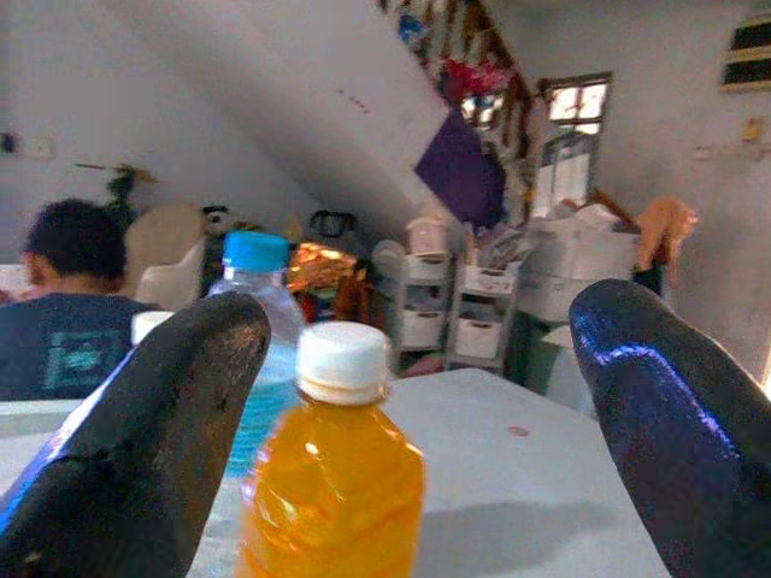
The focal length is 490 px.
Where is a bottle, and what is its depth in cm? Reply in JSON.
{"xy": [331, 483], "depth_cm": 14.6}
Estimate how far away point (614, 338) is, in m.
0.08
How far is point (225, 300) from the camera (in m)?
0.09
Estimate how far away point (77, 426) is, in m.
0.06
